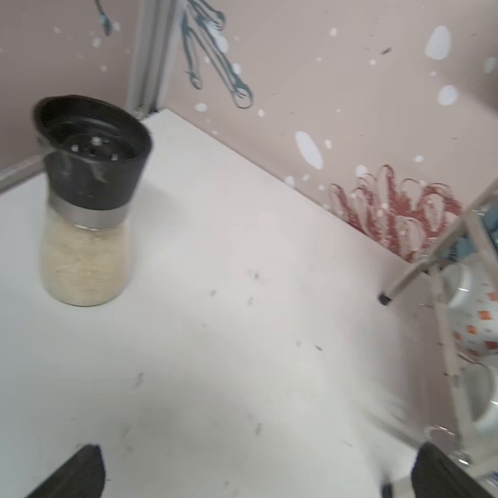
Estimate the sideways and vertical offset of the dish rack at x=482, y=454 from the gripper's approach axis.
Shift 14.3cm right and 9.6cm down.
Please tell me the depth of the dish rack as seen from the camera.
About 20.0cm from the camera.
